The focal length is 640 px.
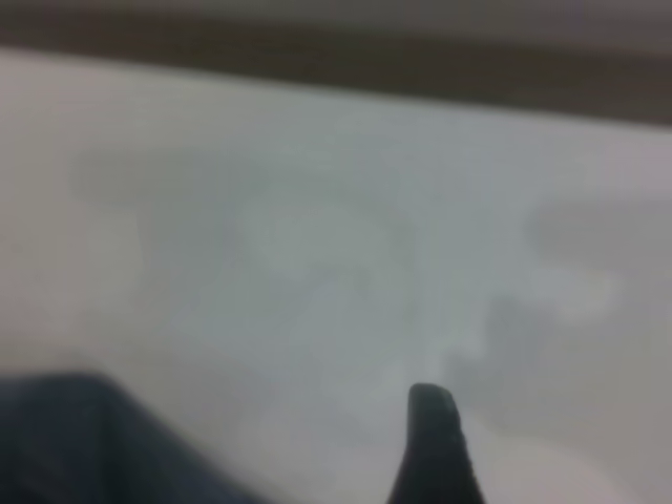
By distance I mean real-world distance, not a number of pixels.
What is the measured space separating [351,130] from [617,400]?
7.44 inches

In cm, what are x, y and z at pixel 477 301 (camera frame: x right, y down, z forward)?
(7.4, 2.2, 32.3)

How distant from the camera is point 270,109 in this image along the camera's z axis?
350 mm

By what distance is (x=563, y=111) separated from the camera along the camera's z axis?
0.324m

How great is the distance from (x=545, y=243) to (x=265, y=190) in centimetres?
14.8

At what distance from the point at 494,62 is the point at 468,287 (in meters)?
0.119

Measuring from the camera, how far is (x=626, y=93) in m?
0.322

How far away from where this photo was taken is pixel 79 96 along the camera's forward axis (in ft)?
1.223

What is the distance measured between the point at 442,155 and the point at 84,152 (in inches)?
8.00

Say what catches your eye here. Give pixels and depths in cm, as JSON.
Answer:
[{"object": "denim", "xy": [84, 441], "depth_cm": 35.3}]

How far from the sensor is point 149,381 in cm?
35.0

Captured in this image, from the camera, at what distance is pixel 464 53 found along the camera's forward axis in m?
0.341

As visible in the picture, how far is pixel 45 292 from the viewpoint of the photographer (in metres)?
0.366

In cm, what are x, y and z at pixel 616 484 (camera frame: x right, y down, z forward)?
(13.6, 10.8, 30.7)

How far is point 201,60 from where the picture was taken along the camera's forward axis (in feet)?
1.213
